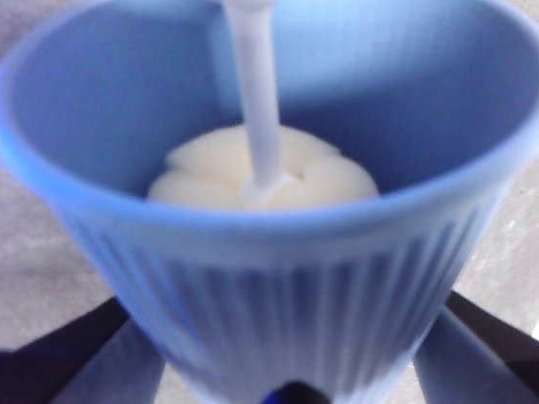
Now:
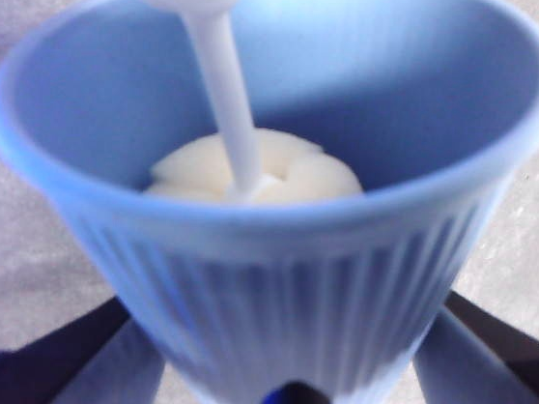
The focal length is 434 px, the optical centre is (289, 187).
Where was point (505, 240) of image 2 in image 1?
[495, 252]
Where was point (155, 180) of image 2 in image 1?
[168, 168]
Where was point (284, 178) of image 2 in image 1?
[302, 177]
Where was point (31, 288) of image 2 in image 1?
[27, 273]
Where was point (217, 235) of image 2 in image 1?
moved
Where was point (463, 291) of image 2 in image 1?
hidden
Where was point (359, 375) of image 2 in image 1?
on the gripper
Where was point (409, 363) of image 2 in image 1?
on the gripper
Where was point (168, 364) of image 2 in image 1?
on the gripper
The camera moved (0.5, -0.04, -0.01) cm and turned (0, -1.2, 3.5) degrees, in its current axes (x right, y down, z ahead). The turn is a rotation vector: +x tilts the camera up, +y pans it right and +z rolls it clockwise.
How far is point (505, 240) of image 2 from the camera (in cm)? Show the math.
Match in image 1: (495, 252)
Lens distortion: small
With the camera's turn undone = (495, 252) rotated by (0, 1.2, -3.5) degrees = (510, 240)
Parallax in x = 510 - 505 = 5 px, too small to triangulate
Depth by eye ≈ 46.1 cm
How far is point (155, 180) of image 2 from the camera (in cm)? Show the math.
Match in image 1: (168, 168)
Lens distortion: small
With the camera's turn undone = (168, 168) rotated by (0, 1.2, -3.5) degrees = (177, 175)
Parallax in x = 177 - 155 = 22 px
Pixels from centre = 177 - 289 = -112 px
Depth = (focal length * move right - pixels from centre * move ahead) / parallax = (434 * 0.5 - (-112) * (-0.01)) / 22 = (217 - 1.12) / 22 = 215.88 / 22 = 9.8 cm
